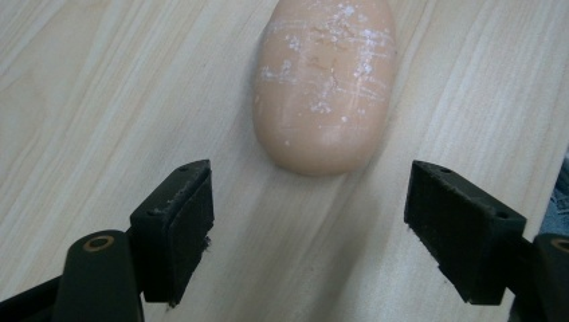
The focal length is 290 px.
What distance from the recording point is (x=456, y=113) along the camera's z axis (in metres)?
0.137

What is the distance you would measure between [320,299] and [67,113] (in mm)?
152

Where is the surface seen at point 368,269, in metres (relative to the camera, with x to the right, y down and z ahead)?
(0.037, 0.048, 0.129)

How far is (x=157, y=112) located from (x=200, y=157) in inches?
1.27

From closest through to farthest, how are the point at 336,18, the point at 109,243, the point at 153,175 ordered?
1. the point at 109,243
2. the point at 336,18
3. the point at 153,175

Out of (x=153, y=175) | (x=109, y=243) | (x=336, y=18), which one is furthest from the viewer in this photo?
(x=153, y=175)

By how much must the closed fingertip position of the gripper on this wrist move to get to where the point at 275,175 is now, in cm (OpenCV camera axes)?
(-1.4, -0.1, 2.3)

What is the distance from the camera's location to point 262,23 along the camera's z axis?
0.487 feet

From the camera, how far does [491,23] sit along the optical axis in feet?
0.469

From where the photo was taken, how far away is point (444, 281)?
0.126m

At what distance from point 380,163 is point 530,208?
0.069 meters

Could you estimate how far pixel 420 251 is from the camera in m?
0.129

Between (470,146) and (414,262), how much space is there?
5.9cm

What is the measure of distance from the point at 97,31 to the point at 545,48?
0.225 metres

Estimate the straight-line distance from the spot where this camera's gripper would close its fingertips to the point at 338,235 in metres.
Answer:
0.035

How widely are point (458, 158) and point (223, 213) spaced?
0.112m

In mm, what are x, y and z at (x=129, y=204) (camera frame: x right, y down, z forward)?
(-73, 21, 137)

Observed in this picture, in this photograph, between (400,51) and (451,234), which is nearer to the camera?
(451,234)

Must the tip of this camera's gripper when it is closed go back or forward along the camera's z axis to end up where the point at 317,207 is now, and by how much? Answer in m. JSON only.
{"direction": "forward", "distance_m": 0.020}

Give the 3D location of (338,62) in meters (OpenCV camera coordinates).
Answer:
(0.021, -0.039, 0.115)

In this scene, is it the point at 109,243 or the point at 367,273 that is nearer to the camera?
the point at 109,243

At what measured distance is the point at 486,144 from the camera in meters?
0.134

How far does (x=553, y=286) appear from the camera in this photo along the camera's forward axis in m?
0.051

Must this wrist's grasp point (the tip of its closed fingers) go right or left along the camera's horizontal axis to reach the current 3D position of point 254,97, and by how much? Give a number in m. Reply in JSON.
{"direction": "left", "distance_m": 0.022}

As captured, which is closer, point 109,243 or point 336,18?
point 109,243

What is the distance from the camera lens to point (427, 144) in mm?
136

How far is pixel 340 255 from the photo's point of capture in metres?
0.130
